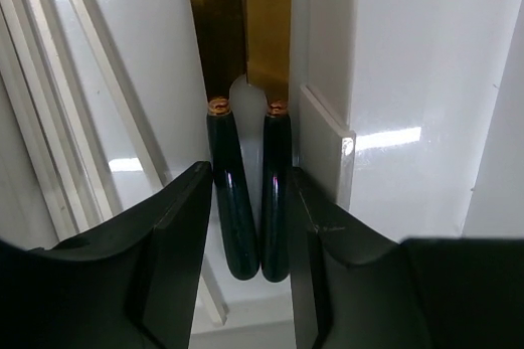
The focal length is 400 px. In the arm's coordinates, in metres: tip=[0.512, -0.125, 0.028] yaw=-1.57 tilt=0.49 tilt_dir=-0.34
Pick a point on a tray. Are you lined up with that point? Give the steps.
Tray: at (391, 34)
Going straight down, the gripper lands at: (245, 172)
Error right in the picture ≈ 0.052 m
Error up in the picture ≈ 0.050 m
Picture right, in the arm's axes = (cos(yaw), sin(yaw)) = (cos(-1.57), sin(-1.57)) = (0.001, -1.000)
Picture up, in the arm's axes = (-sin(yaw), cos(yaw)) = (1.000, 0.001)
Move = error right * picture right + error up * picture up = 0.052 * (0.001, -1.000) + 0.050 * (1.000, 0.001) = (0.050, -0.052) m
Target = tip + move = (0.512, -0.125) + (0.050, -0.052) = (0.562, -0.177) m
Distance to move = sqrt(0.050^2 + (-0.052)^2) = 0.072 m
Lined up (within 0.02 m)? 0.072 >= 0.02, so no
